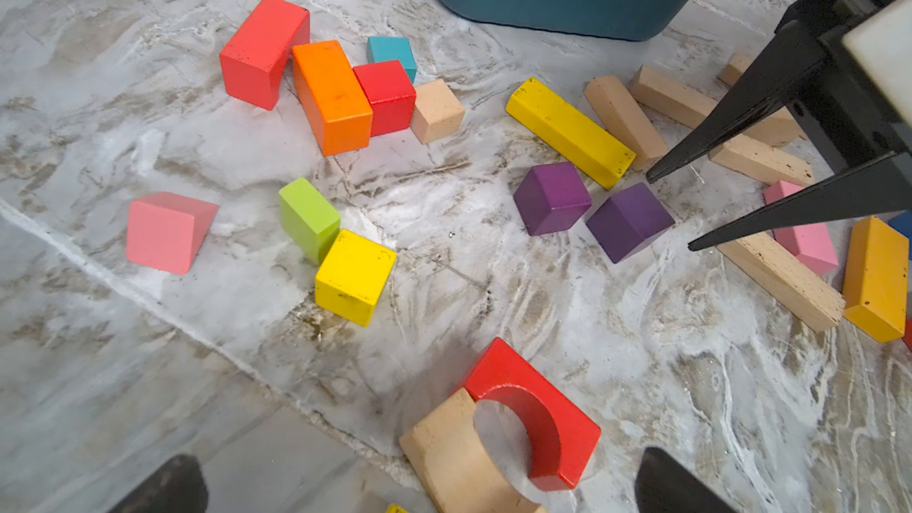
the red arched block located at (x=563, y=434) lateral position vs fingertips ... Right: 2 in.
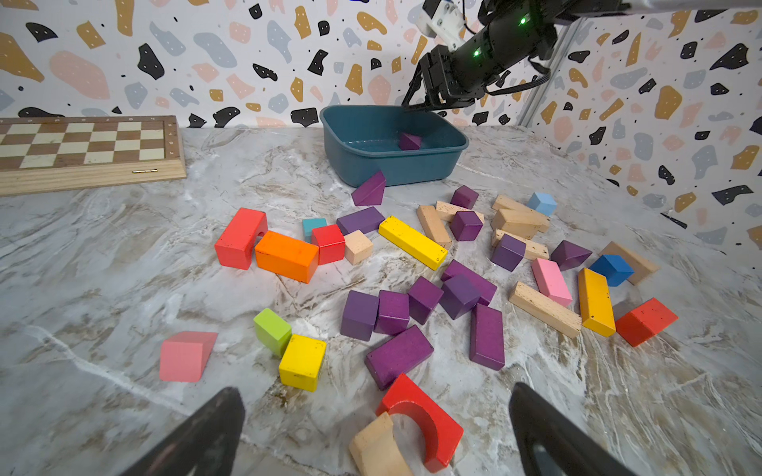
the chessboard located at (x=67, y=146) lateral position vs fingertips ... Left: 14 in.
